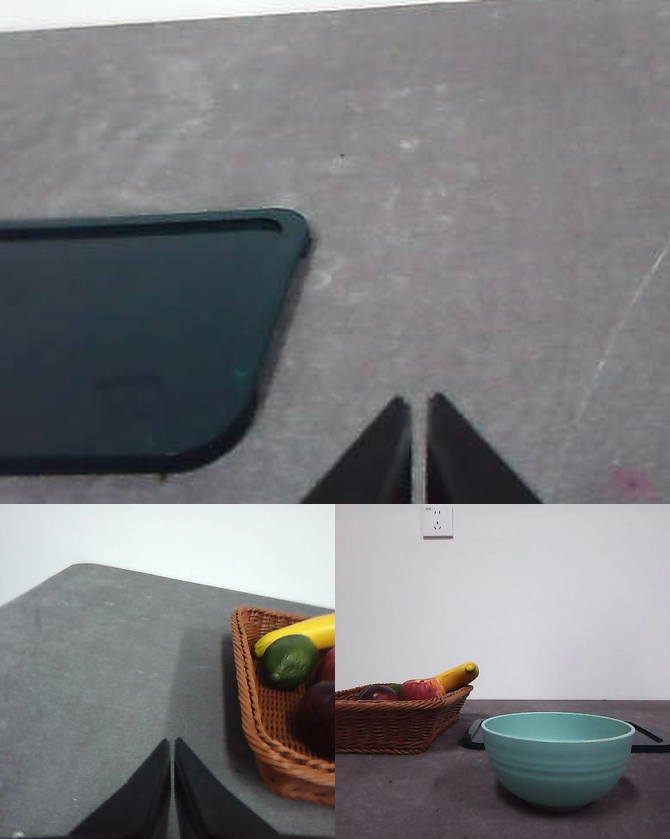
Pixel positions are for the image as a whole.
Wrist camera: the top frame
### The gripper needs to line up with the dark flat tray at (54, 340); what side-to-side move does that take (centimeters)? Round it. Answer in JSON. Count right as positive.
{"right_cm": -15}

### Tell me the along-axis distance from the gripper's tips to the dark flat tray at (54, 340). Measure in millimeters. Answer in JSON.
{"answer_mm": 193}

